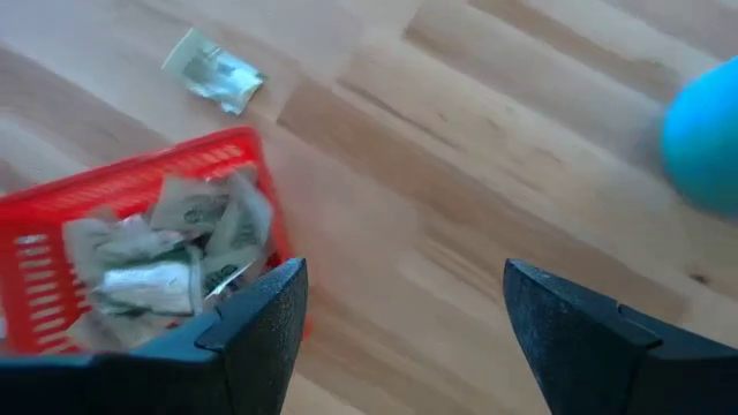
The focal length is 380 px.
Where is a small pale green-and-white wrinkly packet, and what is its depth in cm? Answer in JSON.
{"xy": [219, 76], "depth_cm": 25.4}
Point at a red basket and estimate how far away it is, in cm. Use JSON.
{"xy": [42, 289], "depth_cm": 21.1}
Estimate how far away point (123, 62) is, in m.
0.259
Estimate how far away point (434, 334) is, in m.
0.239
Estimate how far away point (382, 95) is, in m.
0.249
